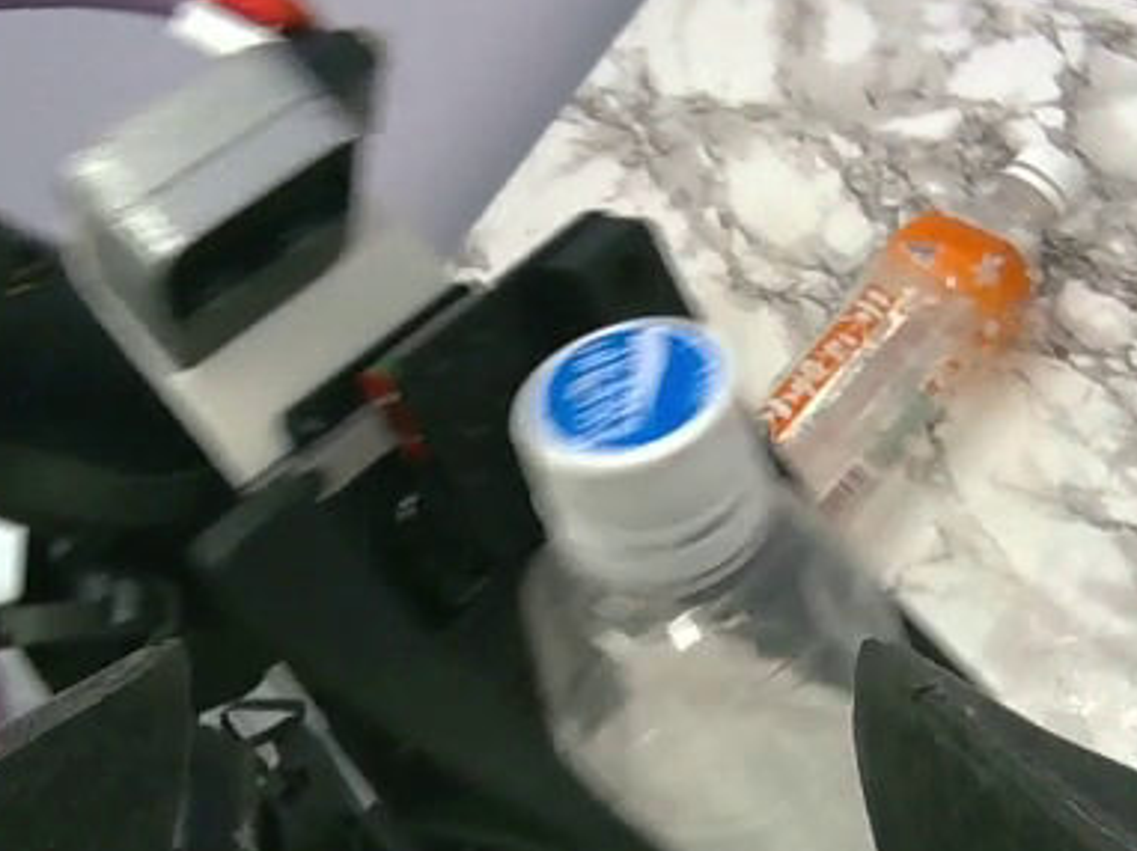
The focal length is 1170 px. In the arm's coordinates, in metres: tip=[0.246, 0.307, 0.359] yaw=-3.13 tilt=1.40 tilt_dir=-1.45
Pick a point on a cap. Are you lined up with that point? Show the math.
Cap: pixel (629, 412)
Spot straight below the gripper: (655, 744)
Offset right in the image ~ 0.020 m, after correcting for the viewing angle (in raw pixels, the point is left of the landing spot)
Offset up in the image ~ 0.030 m
Image right, in the arm's axes = (cos(yaw), sin(yaw)) = (cos(-3.13), sin(-3.13)) = (-1.000, -0.012)
Image up, in the arm's axes = (-sin(yaw), cos(yaw)) = (0.012, -1.000)
Move = offset right * image right + offset up * image up = 0.020 * (-1.000, -0.012) + 0.030 * (0.012, -1.000) = (-0.020, -0.030) m
Goal = tip + move = (0.246, 0.307) + (-0.020, -0.030) = (0.226, 0.277) m
Length of the move = sqrt((-0.020)**2 + (-0.030)**2) = 0.036 m
Lined up (within 0.02 m)? 0.036 >= 0.02, so no
